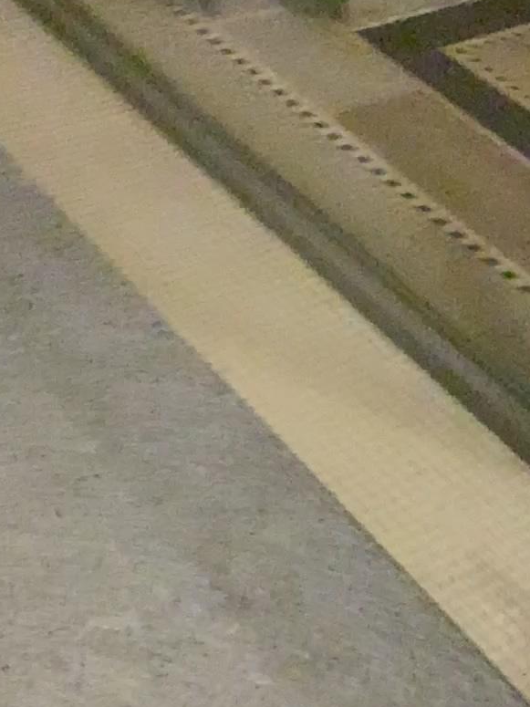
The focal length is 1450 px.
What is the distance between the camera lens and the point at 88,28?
276 cm

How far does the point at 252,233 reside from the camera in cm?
231

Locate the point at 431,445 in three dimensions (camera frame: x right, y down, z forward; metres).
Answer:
(0.22, 0.12, 1.94)

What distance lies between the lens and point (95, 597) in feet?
5.54

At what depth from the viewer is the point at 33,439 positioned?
189cm

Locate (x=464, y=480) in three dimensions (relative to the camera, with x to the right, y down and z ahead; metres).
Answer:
(0.26, 0.17, 1.90)

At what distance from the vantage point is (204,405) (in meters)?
1.97

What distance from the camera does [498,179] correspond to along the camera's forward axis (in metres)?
2.50

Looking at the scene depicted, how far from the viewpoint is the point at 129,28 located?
9.07 feet

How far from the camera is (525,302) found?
7.39ft

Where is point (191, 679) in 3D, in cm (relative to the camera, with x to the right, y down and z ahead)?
(-8, 36, 161)

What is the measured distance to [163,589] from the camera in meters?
1.70
